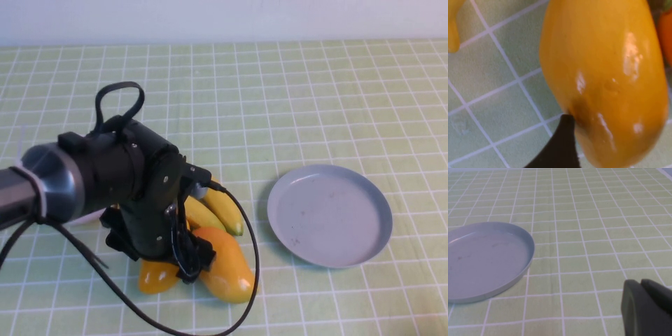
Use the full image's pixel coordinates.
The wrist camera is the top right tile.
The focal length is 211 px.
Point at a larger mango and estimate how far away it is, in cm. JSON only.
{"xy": [605, 70], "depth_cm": 9.9}
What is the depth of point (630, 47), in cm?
9.7
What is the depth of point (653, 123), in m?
0.108
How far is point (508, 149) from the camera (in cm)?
17.7
